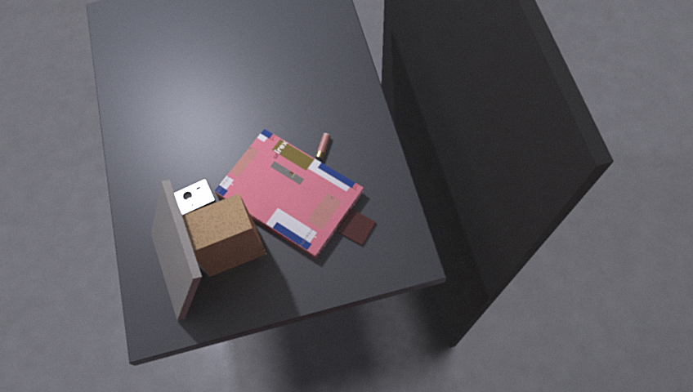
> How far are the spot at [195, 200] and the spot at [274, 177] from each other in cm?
14.5
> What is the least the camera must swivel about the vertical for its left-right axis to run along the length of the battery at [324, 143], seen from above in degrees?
73
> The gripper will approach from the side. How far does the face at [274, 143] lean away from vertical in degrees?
90
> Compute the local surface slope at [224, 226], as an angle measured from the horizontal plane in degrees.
0
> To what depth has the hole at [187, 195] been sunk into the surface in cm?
1.3
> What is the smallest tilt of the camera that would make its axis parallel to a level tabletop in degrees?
67
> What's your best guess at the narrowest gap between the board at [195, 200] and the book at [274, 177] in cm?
0.6
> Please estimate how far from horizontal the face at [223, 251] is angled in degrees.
90
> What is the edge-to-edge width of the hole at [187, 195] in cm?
1.8
